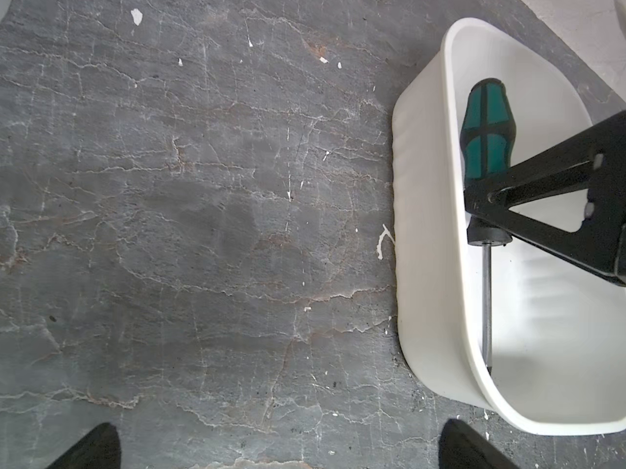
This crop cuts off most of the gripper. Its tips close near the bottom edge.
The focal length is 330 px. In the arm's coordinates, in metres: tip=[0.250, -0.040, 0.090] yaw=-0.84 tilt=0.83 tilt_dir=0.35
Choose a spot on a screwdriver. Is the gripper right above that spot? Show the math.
Screwdriver: at (485, 131)
Spot straight below the gripper: (213, 415)
Gap right in the image: about 0.147 m
Gap up in the image: about 0.154 m
Image right, in the arm's axes = (cos(yaw), sin(yaw)) = (cos(-0.84), sin(-0.84)) = (0.667, -0.745)
Image up, in the arm's axes = (-sin(yaw), cos(yaw)) = (0.745, 0.667)
Move = gap right * image right + gap up * image up = 0.147 * (0.667, -0.745) + 0.154 * (0.745, 0.667) = (0.213, -0.007) m
Goal = tip + move = (0.250, -0.040) + (0.213, -0.007) = (0.463, -0.047) m
Length of the move = sqrt(0.213^2 + (-0.007)^2) = 0.213 m
Lined up (within 0.02 m)? 0.213 >= 0.02, so no
